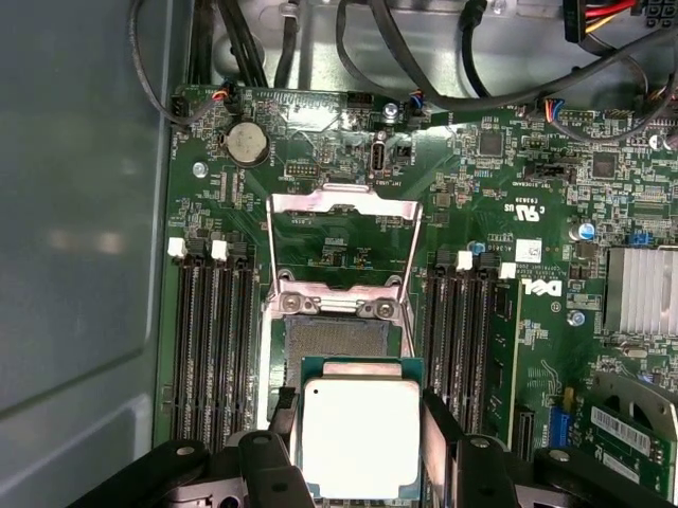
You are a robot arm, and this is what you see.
The cpu at (360, 436) lies at roughly 14.6 cm from the camera.
The estimated depth of the finned heat sink at (641, 291) from the camera is 20.4 cm.
From the camera, the open socket at (337, 339) is more distant than the spot at pixel (63, 321) by 6.9 cm.
Along the camera's viewing axis, the spot at pixel (408, 464) is 14.7 cm out.
